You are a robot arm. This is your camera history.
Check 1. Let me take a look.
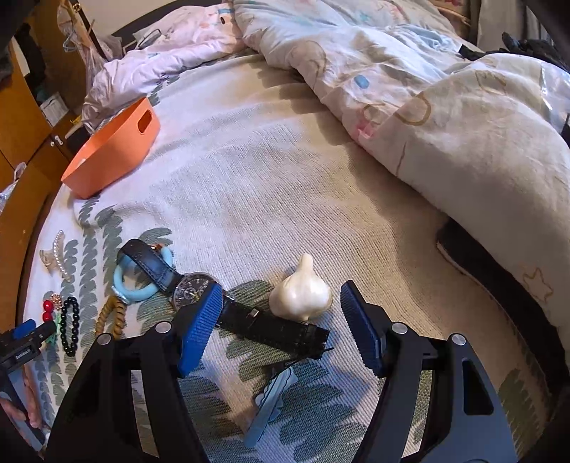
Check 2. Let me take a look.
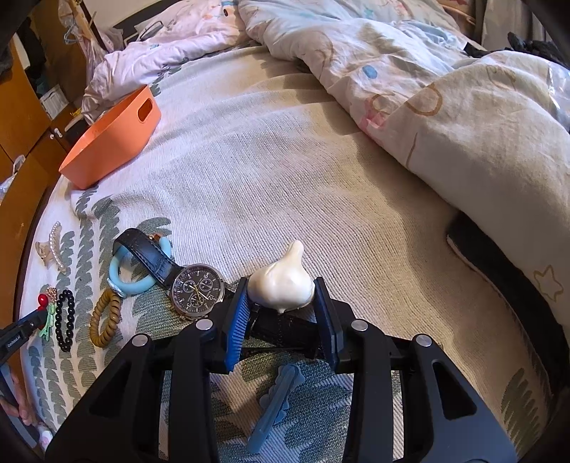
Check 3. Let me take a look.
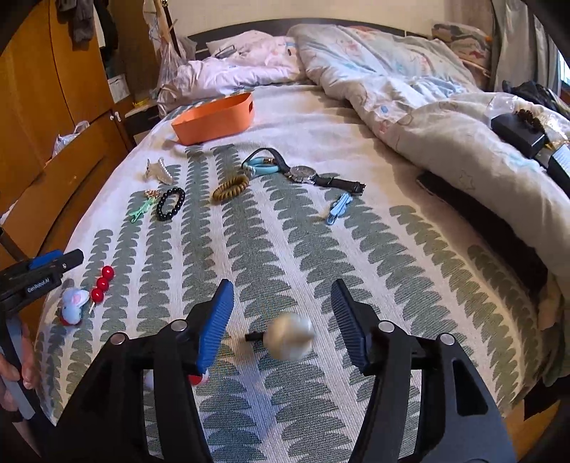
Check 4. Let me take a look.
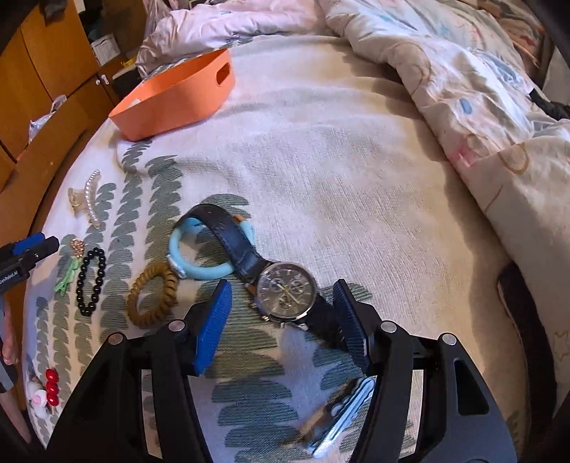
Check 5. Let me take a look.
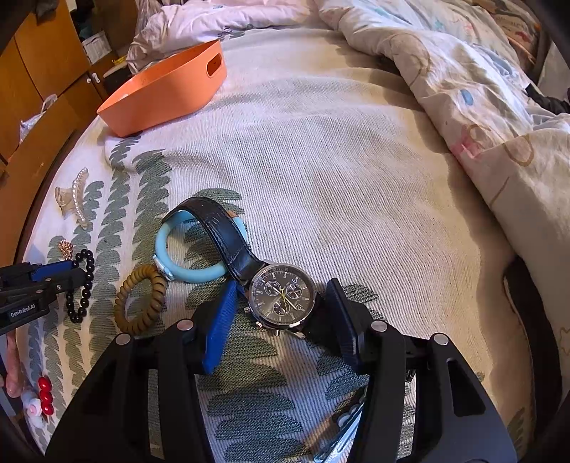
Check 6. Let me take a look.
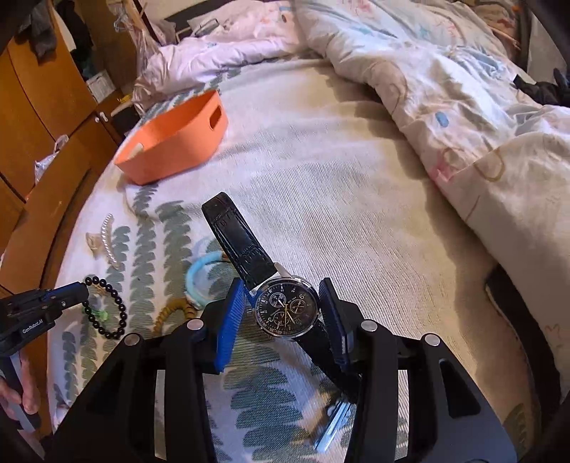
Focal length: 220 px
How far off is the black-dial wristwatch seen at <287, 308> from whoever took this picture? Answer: Maybe 11.1 cm.
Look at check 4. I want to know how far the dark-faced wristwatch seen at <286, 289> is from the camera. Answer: About 12.8 cm from the camera.
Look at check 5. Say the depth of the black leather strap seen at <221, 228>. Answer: Close to 11.8 cm.
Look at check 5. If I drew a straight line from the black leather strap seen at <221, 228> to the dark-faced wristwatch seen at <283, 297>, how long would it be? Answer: roughly 5.0 cm
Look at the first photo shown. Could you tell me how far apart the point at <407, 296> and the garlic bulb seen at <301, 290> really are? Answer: Close to 8.4 cm.
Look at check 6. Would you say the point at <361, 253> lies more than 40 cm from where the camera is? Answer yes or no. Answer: no
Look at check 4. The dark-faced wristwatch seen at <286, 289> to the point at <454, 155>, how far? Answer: The distance is about 19.8 cm.
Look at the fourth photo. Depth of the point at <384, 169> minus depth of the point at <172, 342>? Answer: 11.7 cm more distance.
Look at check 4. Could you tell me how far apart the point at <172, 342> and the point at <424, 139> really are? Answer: Roughly 27.0 cm.
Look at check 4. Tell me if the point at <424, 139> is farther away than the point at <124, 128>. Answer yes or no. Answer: no
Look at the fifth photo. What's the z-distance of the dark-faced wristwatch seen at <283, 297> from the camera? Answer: I'd estimate 11.1 cm.
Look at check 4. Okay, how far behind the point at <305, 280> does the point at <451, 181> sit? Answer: 3.0 cm, approximately.
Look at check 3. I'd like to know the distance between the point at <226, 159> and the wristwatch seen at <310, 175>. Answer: About 17.7 cm.
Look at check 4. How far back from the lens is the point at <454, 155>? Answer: Roughly 15.6 cm from the viewpoint.
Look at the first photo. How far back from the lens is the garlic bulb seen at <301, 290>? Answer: About 10.6 cm.
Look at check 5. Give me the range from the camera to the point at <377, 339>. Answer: That's 6.6 cm.
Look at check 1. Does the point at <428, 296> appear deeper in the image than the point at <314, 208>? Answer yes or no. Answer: no
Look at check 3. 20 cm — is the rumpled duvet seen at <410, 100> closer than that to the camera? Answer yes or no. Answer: no
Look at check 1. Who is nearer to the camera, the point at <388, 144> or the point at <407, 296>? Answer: I'd say the point at <407, 296>.
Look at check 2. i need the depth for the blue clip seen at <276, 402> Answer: Close to 8.8 cm.
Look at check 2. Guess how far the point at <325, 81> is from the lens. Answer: Looks like 22.5 cm.
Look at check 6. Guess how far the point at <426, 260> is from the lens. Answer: About 15.7 cm.
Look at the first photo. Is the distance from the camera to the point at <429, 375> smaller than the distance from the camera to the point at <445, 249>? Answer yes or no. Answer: yes
